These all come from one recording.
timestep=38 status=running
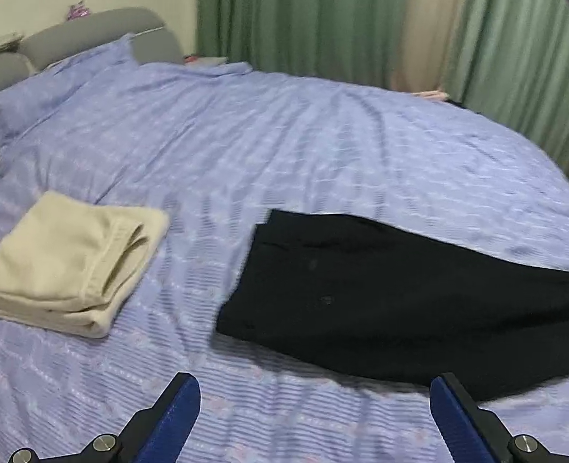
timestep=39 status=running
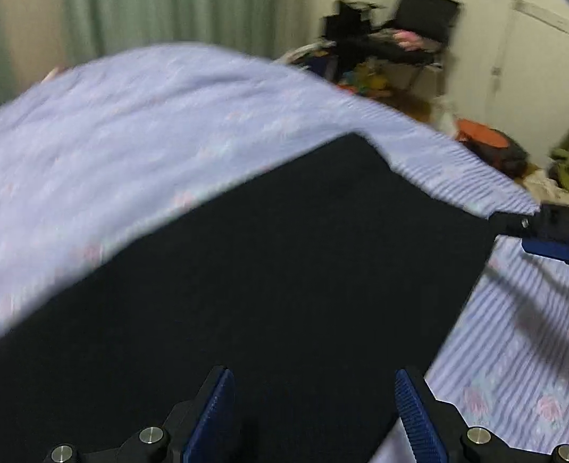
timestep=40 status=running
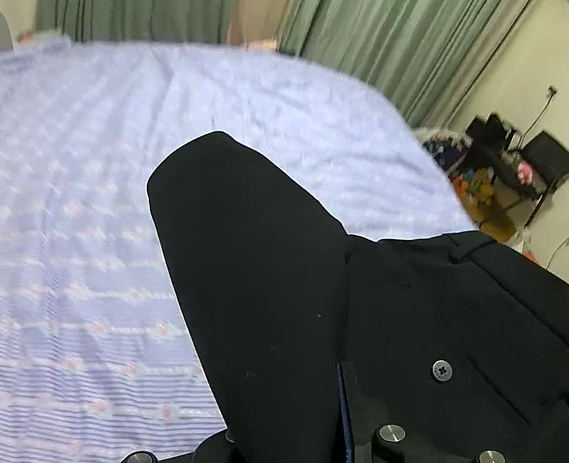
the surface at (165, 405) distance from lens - 32.2 cm
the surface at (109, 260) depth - 42.6 cm
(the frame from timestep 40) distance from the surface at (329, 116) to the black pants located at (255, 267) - 95.6 cm
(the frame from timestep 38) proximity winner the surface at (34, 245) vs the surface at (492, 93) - the surface at (34, 245)
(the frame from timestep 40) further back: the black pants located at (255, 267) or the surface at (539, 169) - the surface at (539, 169)
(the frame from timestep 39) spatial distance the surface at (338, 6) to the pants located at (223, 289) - 202.5 cm
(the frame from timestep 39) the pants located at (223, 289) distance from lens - 18.9 cm
